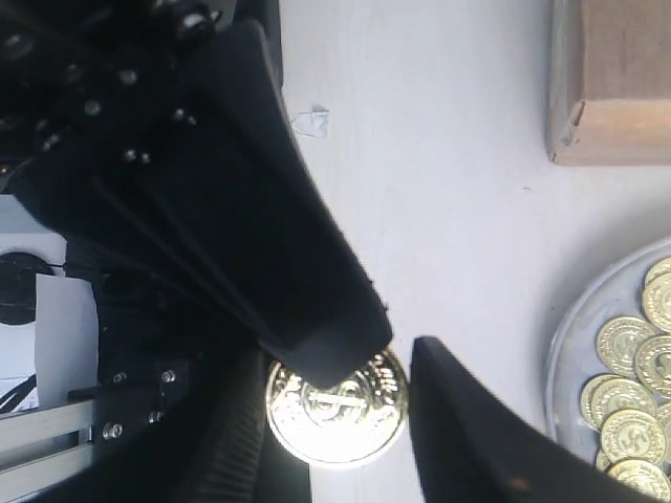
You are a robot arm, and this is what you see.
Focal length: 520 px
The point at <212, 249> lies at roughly 104 mm from the camera.
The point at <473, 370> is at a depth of 327 mm.
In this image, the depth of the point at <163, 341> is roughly 428 mm.
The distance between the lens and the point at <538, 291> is 322 mm.
